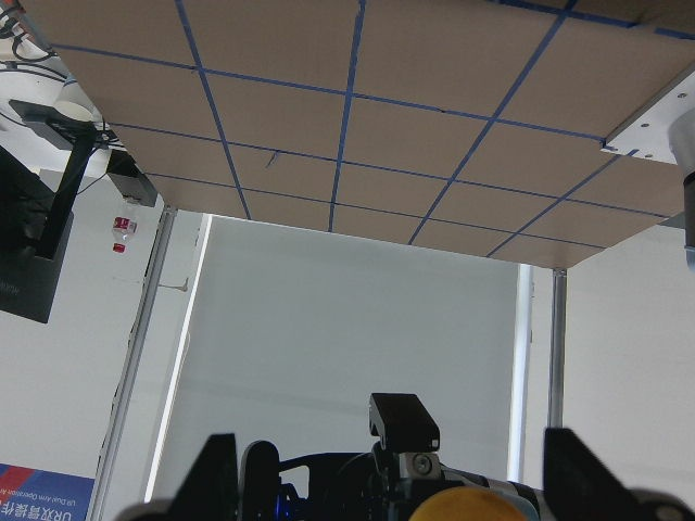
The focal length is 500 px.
**what depth is point <340, 174> at
Round it.**
1.1 metres.

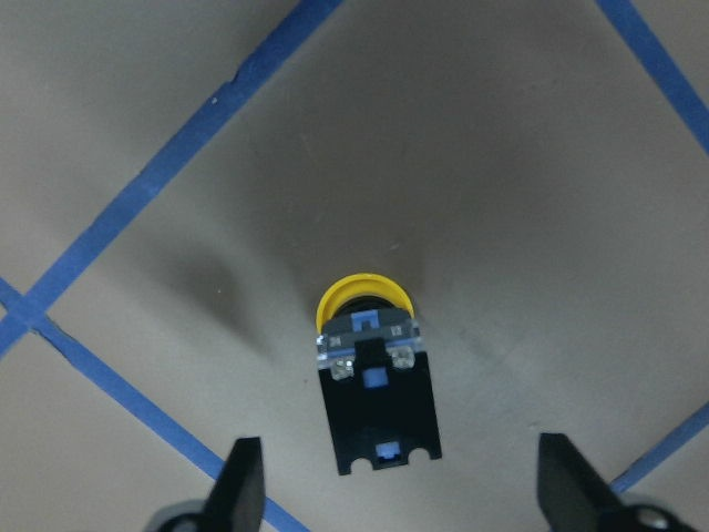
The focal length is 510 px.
**what depth is point <535, 80> at
Round it.**
0.2 metres.

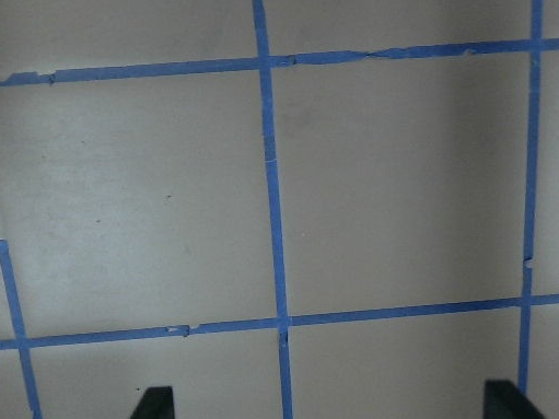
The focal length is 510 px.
**what depth is point <451, 306> at
Round it.**
0.5 metres.

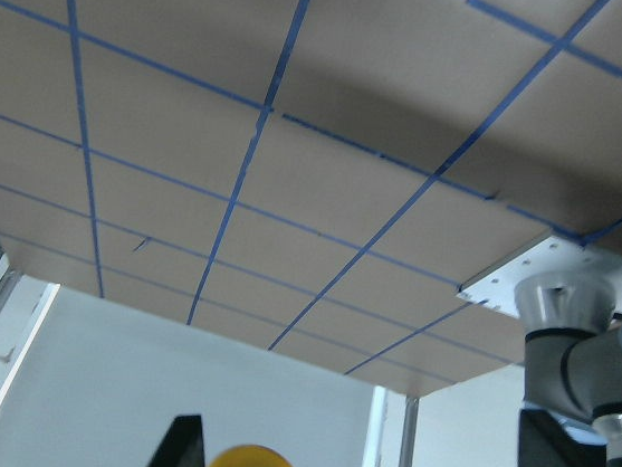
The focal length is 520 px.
**what depth is point <72, 288> at
Round it.**
1.4 metres.

